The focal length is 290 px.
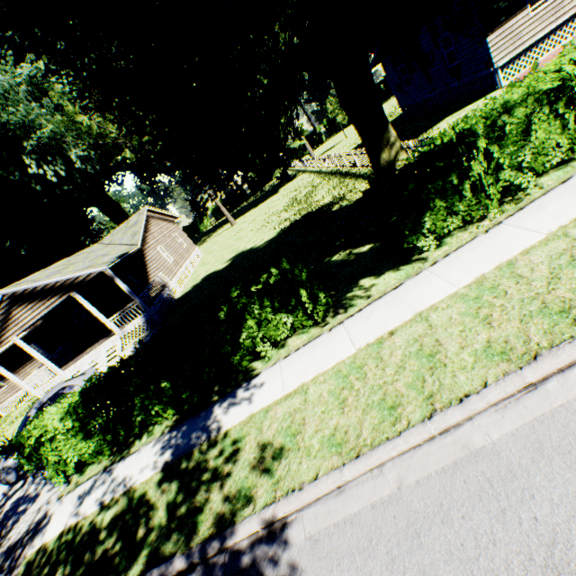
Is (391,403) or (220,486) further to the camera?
(220,486)

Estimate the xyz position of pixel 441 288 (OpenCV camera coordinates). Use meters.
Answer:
(3.04, 0.01, 5.70)

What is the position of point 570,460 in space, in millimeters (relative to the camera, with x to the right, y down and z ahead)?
(2830, 1729, 2889)

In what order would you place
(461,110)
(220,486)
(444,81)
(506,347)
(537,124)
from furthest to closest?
(444,81) → (461,110) → (537,124) → (220,486) → (506,347)

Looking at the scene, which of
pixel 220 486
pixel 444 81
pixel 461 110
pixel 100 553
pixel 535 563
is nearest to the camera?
pixel 535 563

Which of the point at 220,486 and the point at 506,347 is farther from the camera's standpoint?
the point at 220,486

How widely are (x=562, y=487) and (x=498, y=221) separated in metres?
5.22

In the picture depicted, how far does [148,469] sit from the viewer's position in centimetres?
673

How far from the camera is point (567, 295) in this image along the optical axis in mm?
4090

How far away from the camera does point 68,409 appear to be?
7535 mm

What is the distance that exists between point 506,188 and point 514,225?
1274 millimetres

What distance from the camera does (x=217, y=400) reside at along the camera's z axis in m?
7.29

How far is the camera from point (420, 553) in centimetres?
300

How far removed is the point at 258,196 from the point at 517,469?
162ft

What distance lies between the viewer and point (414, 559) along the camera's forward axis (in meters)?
2.99

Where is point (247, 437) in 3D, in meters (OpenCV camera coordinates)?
(-0.80, 2.93, 5.64)

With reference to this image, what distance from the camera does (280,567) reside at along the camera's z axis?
366 cm

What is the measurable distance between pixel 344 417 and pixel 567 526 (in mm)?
2648

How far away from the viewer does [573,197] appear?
5.52m

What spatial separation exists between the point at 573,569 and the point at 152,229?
2700cm

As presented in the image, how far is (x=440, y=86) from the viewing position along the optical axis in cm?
1789

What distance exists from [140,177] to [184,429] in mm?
46624

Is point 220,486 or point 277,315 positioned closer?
point 220,486
